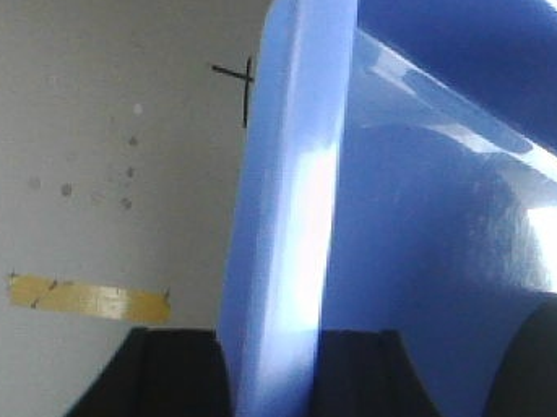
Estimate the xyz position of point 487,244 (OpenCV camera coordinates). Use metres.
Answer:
(0.059, 0.010, 0.228)

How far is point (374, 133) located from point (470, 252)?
0.052 metres

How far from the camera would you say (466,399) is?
0.733 feet

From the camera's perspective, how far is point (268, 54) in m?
0.120

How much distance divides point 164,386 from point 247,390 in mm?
11

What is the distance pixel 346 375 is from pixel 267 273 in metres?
0.017

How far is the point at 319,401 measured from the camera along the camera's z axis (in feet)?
0.309

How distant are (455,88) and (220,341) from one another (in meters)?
0.125

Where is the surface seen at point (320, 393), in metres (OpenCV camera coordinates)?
(0.005, 0.022, 0.095)

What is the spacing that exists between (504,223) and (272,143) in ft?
0.464

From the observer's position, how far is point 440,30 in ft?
0.580

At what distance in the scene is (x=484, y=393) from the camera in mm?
228

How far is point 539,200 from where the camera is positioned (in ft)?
0.814

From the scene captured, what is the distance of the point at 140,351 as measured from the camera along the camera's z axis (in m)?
0.098

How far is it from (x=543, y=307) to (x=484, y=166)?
5.1cm

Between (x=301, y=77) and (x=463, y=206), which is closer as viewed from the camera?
(x=301, y=77)

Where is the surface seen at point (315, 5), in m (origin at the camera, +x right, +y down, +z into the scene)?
(0.005, -0.029, 0.113)

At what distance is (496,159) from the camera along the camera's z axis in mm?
228

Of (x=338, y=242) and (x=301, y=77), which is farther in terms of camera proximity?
(x=338, y=242)

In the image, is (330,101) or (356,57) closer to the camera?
(330,101)

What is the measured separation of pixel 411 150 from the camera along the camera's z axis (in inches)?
7.97
